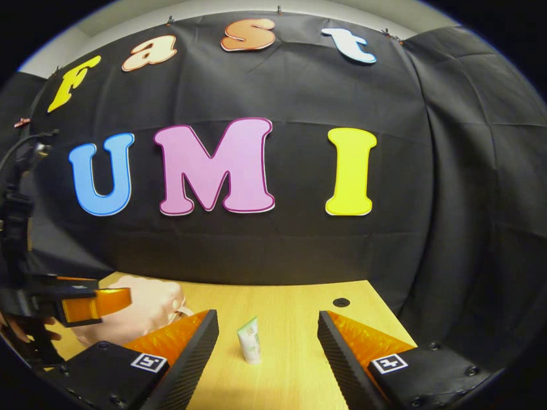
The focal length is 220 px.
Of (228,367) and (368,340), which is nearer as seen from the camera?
(368,340)

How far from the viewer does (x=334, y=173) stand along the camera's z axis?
610mm

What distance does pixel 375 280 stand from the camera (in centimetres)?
69.0

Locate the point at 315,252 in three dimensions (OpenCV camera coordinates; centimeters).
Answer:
(13.8, 17.3, 65.3)

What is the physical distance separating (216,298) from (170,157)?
1.737 feet

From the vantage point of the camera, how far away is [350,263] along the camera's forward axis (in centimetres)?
67.0

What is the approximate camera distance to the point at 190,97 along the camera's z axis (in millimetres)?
539

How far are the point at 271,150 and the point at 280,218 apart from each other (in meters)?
0.23

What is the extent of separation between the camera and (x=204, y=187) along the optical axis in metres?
0.58

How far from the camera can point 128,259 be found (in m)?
0.66

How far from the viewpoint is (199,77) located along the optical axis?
0.53 metres

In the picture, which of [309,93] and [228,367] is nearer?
[228,367]

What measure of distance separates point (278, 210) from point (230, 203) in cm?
14.0

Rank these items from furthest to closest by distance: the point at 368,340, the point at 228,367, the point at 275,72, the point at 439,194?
the point at 439,194, the point at 275,72, the point at 228,367, the point at 368,340

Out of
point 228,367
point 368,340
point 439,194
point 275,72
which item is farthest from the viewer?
point 439,194

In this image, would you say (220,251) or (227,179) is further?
(220,251)

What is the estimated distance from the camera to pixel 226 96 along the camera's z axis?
0.55 metres

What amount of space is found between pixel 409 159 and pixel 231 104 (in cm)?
63.1

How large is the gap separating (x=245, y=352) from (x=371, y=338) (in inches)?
14.01

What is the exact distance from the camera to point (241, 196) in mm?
592

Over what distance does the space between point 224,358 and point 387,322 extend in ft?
1.45

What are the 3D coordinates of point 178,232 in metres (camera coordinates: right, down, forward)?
(-0.300, 0.095, 0.610)

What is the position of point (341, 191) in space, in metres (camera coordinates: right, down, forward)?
(0.207, -0.050, 0.618)
